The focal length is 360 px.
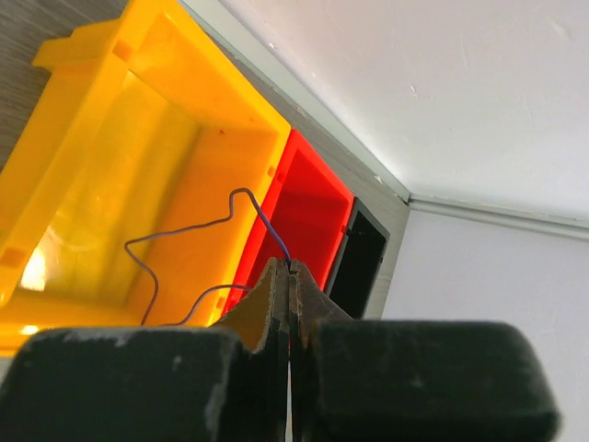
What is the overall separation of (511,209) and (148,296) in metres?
0.66

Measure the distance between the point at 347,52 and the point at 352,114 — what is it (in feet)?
0.45

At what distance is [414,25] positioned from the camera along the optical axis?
0.843 ft

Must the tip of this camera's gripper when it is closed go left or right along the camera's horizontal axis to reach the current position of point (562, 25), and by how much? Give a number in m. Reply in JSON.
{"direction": "right", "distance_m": 0.168}

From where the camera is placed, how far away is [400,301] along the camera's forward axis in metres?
0.75

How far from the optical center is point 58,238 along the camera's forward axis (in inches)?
8.16

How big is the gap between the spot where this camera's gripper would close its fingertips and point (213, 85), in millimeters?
117

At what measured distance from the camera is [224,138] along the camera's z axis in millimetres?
258

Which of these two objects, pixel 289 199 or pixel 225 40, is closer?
pixel 225 40

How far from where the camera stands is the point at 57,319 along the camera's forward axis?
19.2 centimetres

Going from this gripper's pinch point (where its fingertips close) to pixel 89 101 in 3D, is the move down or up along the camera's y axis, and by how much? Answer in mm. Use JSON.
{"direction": "up", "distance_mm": 65}

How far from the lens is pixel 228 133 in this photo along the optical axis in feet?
0.84

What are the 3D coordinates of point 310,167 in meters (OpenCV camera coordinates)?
(0.012, -0.043, 0.279)

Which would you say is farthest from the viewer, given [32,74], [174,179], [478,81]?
[478,81]

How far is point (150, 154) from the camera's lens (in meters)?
0.24

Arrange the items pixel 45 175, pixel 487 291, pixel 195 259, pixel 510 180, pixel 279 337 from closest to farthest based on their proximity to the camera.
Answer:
pixel 279 337 < pixel 45 175 < pixel 195 259 < pixel 510 180 < pixel 487 291

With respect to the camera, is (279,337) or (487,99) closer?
(279,337)

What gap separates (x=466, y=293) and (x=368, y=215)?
0.44 metres

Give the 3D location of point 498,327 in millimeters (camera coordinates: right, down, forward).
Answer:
(20, 10, 36)

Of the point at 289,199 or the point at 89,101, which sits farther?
the point at 289,199

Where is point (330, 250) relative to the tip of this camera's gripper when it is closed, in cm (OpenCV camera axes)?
(3.5, 0.7, 17.7)

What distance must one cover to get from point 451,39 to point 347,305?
290 millimetres

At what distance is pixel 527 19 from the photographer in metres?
0.22

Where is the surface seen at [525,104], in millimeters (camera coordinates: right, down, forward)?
(203, -105, 316)

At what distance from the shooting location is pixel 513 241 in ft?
2.21

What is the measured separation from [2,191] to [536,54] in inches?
13.25

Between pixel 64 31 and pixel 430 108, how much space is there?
320 millimetres
